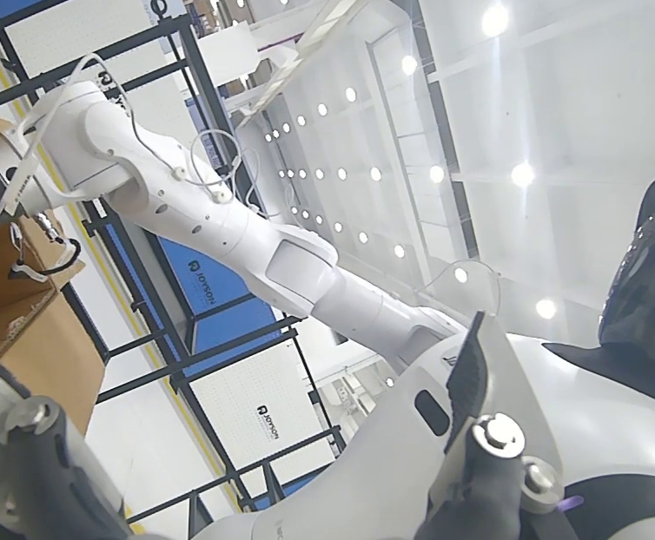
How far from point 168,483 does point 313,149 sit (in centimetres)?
618.9

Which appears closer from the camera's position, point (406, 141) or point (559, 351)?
point (559, 351)

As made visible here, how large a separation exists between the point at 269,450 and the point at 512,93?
4893 mm

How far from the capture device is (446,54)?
18.986 feet

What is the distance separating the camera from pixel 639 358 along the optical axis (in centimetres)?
46.7

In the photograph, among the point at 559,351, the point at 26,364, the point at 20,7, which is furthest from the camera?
the point at 20,7

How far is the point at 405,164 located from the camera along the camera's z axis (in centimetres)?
665.9

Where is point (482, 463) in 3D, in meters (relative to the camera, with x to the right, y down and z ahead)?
(0.029, 0.036, 0.079)

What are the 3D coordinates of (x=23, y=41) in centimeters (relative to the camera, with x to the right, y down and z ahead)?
(-198.1, -152.0, 250.0)

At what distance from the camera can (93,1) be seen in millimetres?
2573

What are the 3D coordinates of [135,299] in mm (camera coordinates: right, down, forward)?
(-1557, 231, 3215)

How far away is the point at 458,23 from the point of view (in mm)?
5503

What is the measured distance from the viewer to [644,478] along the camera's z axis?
34.0cm

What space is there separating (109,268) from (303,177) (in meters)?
4.83

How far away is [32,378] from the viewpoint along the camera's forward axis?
33.3 centimetres

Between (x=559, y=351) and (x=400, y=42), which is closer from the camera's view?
(x=559, y=351)

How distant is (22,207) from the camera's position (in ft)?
1.14

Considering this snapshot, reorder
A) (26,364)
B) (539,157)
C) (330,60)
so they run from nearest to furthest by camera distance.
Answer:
(26,364), (539,157), (330,60)

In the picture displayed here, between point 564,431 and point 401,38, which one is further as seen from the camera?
point 401,38

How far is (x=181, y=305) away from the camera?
1.33 meters

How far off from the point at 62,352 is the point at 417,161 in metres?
6.54

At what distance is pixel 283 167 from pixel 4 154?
288.37 inches
